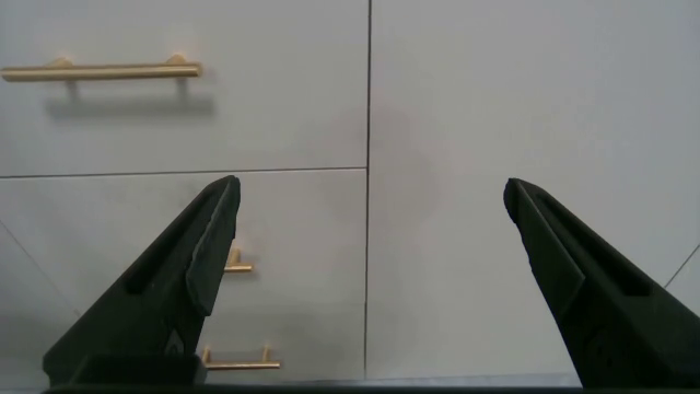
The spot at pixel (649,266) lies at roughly 48.7 cm from the camera.
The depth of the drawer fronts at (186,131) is 32.2 cm.
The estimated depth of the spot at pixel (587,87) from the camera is 30.7 cm.
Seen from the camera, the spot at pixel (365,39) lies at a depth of 27.5 cm.
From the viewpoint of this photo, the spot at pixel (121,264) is 43.2 cm away.
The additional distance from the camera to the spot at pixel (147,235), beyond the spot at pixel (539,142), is 6.2 cm.
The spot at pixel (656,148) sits 35.3 cm from the camera.
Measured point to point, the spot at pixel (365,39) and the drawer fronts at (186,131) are 17.8 cm apart.
